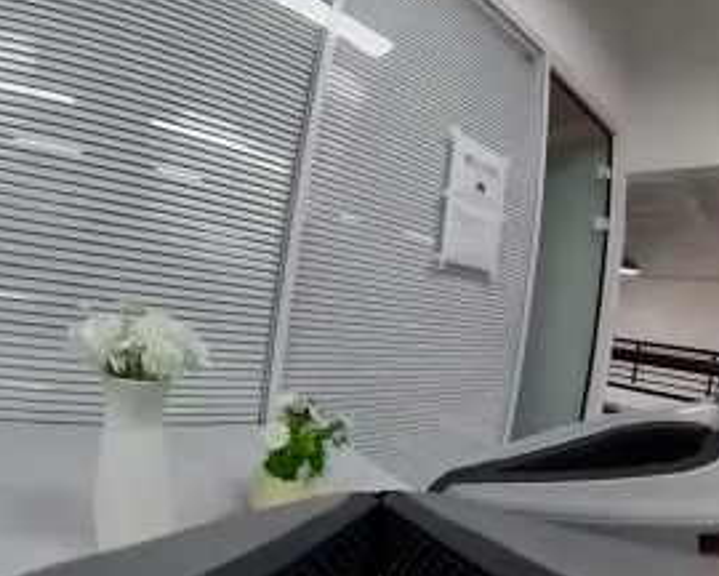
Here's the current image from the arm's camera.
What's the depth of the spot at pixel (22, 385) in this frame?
Roughly 70 cm.
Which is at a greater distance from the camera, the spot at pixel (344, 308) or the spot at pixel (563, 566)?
The spot at pixel (344, 308).
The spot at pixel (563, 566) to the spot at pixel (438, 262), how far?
Roughly 135 cm.
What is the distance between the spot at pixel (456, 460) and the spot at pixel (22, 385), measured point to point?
Roughly 145 cm.
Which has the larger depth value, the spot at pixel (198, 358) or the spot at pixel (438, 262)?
The spot at pixel (438, 262).
